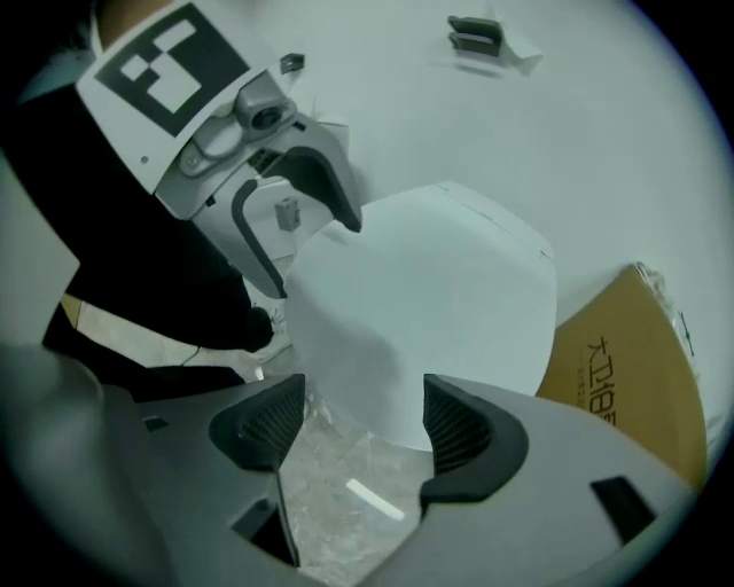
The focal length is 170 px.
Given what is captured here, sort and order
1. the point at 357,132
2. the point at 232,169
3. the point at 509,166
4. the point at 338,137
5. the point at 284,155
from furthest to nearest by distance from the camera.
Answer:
1. the point at 357,132
2. the point at 338,137
3. the point at 509,166
4. the point at 284,155
5. the point at 232,169

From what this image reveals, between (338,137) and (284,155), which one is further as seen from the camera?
(338,137)

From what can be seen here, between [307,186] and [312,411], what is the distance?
22.77 inches

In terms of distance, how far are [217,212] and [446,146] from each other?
0.783 meters

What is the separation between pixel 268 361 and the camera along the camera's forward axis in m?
0.582

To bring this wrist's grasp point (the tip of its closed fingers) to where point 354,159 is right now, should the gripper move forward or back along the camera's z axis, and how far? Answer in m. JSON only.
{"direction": "forward", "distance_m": 0.727}

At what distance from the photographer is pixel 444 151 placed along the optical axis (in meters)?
0.542

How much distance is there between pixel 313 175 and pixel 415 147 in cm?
73.5

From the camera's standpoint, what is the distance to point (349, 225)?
0.518 feet

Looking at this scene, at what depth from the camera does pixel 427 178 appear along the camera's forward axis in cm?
65.0

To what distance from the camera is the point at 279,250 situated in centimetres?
83.6

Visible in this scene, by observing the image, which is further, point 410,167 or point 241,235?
point 410,167

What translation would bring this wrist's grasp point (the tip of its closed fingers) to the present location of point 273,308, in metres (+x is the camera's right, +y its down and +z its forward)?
(-0.368, 0.025, 0.552)

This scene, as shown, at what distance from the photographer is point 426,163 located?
0.615 metres

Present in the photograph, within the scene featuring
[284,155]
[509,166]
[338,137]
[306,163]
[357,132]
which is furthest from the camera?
[357,132]

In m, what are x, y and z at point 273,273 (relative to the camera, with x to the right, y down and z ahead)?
(-0.071, -0.013, 0.124)

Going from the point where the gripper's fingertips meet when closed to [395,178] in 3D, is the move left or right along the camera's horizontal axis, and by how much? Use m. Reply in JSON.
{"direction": "right", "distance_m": 0.147}

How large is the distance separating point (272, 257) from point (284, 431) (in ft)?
3.034

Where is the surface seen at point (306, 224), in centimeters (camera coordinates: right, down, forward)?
(-30.7, -34.1, 84.9)

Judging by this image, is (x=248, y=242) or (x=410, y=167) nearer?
(x=248, y=242)

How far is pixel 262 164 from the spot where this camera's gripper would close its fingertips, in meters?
0.162

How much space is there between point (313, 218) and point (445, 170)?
26.03 inches

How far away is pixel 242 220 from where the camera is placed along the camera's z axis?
0.315ft

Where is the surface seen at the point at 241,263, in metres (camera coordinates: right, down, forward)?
(-0.086, -0.019, 0.106)

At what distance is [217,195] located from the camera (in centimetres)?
7.8

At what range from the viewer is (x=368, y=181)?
859 millimetres
